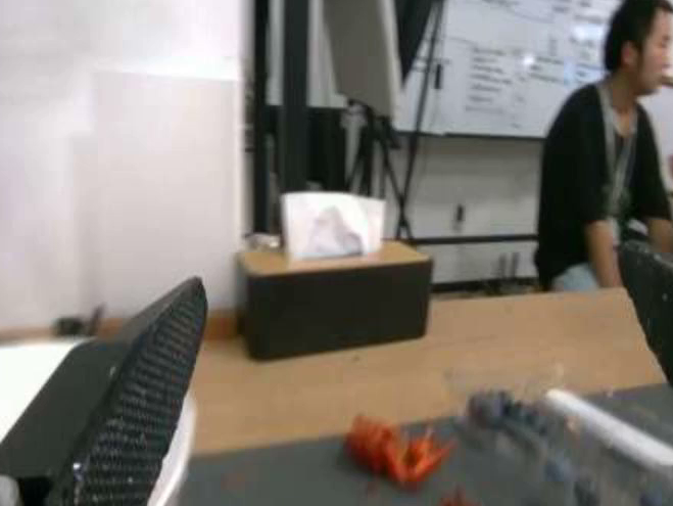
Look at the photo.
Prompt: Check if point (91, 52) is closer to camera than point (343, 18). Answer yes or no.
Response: Yes

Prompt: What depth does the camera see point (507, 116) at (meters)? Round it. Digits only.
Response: 2.6

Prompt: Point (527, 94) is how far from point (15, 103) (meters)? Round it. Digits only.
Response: 2.5

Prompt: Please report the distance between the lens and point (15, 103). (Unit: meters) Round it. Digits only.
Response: 0.6

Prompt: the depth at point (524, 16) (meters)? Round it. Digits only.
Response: 2.5

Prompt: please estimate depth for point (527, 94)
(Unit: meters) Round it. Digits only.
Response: 2.6

